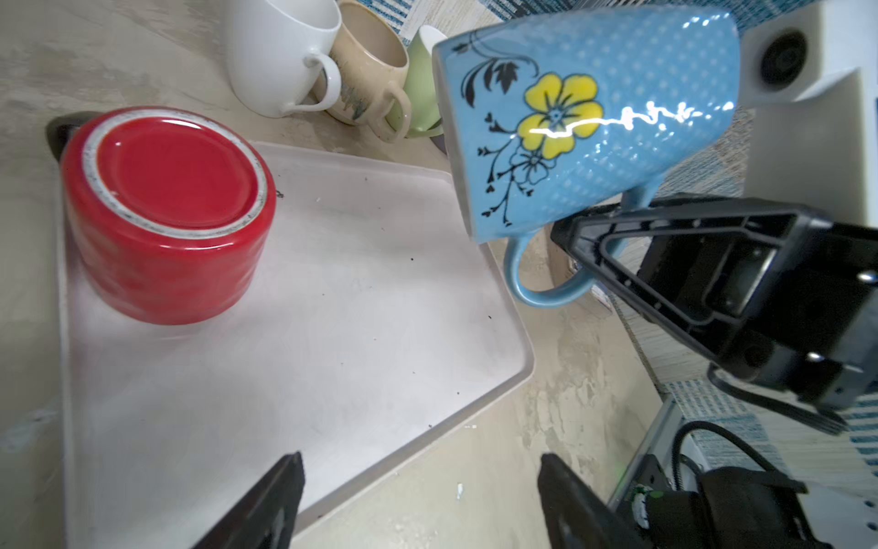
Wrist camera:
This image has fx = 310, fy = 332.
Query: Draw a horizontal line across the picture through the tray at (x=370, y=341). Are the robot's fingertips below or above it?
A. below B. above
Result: A
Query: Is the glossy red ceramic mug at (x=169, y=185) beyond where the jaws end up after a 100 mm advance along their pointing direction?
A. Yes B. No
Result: B
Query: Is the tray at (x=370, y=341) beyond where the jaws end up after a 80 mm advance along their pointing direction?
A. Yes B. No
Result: A
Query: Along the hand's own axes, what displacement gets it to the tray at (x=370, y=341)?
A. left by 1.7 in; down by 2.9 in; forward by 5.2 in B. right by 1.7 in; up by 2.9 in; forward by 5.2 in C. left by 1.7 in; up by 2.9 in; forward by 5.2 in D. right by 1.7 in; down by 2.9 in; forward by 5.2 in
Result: A
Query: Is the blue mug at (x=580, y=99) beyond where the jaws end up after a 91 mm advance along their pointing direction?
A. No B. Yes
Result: A
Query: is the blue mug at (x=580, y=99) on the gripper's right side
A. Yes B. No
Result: A
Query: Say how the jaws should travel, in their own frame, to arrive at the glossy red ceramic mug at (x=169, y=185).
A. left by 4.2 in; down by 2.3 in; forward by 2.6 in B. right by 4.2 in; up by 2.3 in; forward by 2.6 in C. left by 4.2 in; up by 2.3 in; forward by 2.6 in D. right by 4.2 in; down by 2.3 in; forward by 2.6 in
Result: C
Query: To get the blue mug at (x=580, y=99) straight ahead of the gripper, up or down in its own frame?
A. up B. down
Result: A
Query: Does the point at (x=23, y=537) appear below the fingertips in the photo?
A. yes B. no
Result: A
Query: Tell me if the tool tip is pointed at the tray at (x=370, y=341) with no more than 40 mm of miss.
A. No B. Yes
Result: A
